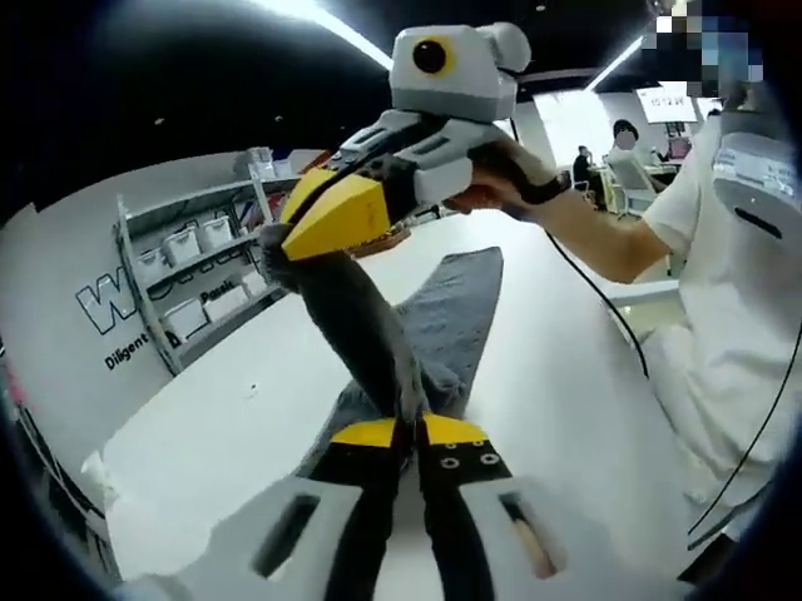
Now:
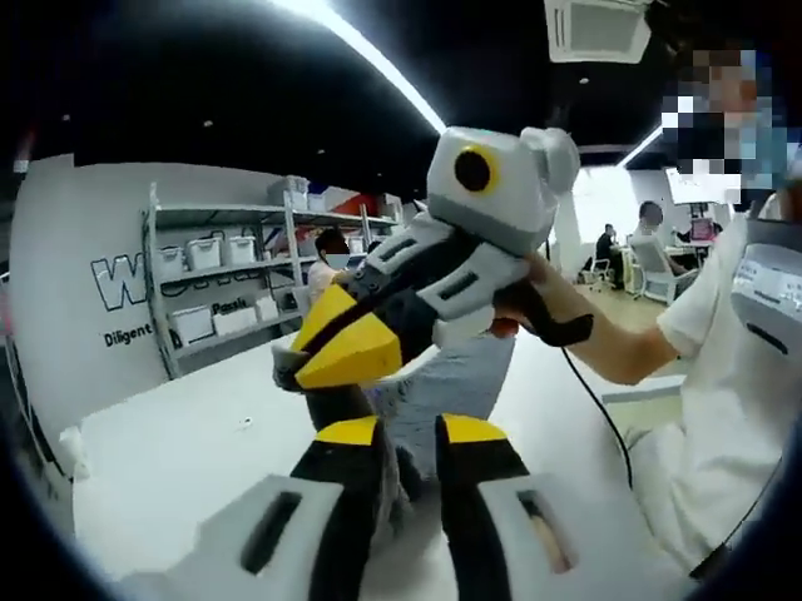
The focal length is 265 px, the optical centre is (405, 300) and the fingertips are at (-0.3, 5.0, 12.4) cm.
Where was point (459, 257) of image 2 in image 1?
[429, 131]
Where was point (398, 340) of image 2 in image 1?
[381, 187]
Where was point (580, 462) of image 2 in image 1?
[590, 353]
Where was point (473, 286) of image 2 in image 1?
[446, 145]
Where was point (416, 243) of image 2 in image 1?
[387, 129]
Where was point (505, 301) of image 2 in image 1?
[481, 163]
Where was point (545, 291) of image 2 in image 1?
[520, 161]
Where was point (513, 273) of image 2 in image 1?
[484, 136]
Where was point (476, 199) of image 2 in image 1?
[437, 79]
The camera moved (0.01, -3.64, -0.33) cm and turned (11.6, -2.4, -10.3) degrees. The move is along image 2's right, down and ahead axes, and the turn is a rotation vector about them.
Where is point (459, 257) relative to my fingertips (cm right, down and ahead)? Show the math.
Same point in image 1: (429, 131)
Lens distortion: too large to triangulate
Depth by eye ~ 16.5 cm
Right of the camera = (x - centre x) * depth / focal length = (459 - 405) * 16.5 / 265 = 3.4 cm
Down from the camera = (y - centre y) * depth / focal length = (257 - 300) * 16.5 / 265 = -2.7 cm
From the fingertips = (right, down, depth) - fingertips = (3.4, -2.7, 16.5) - (-0.3, 5.0, 12.4) = (3.7, -7.7, 4.1) cm
Is that point where the fingertips would close? no
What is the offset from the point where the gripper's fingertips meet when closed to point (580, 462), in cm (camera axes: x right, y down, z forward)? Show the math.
Same point in image 1: (590, 353)
Lens distortion: too large to triangulate
Depth by eye ~ 20.1 cm
Right of the camera ~ 19.3 cm
Down from the camera ~ 17.9 cm
From the fingertips = (right, down, depth) - fingertips = (19.3, 17.9, 20.1) - (-0.3, 5.0, 12.4) = (19.6, 12.9, 7.7) cm
Is that point where the fingertips would close? no
